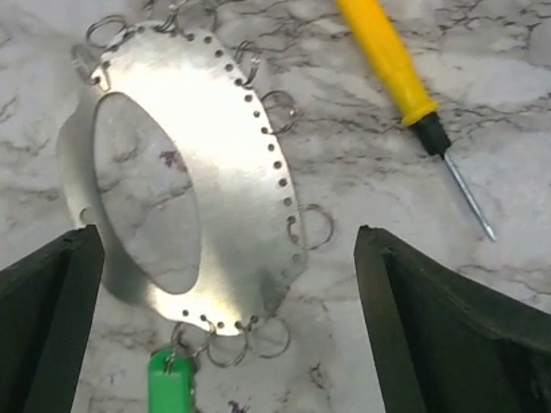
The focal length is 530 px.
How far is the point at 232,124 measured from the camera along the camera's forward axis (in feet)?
0.896

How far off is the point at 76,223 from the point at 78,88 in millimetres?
75

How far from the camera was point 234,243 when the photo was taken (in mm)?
274

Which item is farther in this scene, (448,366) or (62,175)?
(62,175)

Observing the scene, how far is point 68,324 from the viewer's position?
124mm

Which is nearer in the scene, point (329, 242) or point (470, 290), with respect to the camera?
point (470, 290)

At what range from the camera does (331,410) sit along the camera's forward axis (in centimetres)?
27.1

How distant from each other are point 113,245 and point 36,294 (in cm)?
18.0

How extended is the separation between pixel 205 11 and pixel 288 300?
0.159m

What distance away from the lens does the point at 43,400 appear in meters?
0.109

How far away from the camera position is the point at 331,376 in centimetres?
27.1

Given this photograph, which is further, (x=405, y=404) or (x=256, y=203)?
(x=256, y=203)

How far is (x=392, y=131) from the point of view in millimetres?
267

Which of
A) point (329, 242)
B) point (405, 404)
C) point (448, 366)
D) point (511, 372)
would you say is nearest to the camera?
point (511, 372)

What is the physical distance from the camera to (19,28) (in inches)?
11.24

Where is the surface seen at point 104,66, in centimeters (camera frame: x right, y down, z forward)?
(-9.4, -7.8, 28.1)

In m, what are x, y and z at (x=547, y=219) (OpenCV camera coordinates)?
(0.132, 0.006, 0.261)

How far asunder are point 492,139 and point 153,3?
7.55 inches

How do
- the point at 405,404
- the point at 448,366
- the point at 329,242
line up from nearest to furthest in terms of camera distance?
the point at 448,366 → the point at 405,404 → the point at 329,242

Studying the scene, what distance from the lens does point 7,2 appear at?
0.939 ft

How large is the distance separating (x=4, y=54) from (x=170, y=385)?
206 mm

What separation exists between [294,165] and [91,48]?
13.1 cm

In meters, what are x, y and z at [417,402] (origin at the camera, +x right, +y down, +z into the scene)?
(0.027, 0.038, 0.104)
